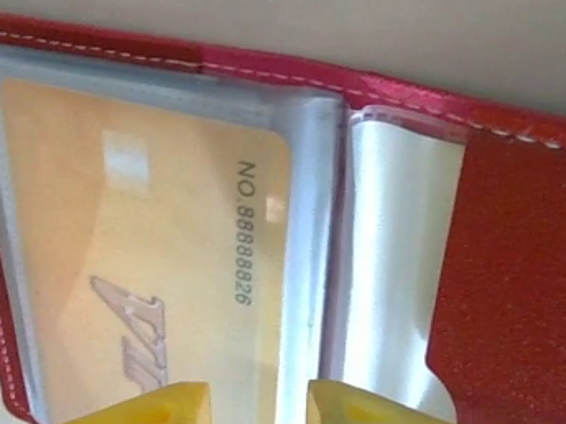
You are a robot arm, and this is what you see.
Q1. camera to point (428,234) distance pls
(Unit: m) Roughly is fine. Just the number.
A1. 0.09

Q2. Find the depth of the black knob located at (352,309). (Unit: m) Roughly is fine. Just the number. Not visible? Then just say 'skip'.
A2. skip

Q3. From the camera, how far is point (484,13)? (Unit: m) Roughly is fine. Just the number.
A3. 0.08

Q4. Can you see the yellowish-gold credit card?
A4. Yes

